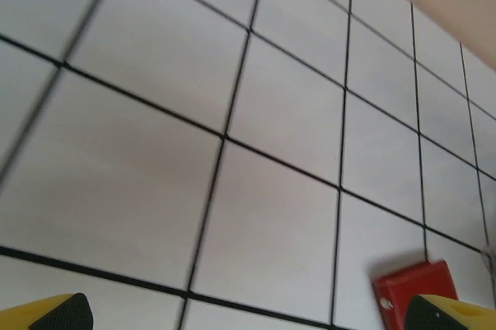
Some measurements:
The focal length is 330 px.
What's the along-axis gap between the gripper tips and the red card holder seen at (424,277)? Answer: 4.7 inches
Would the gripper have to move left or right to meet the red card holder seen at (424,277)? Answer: right
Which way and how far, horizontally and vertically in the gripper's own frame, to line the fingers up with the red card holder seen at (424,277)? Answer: right: 5.3 inches and down: 3.7 inches
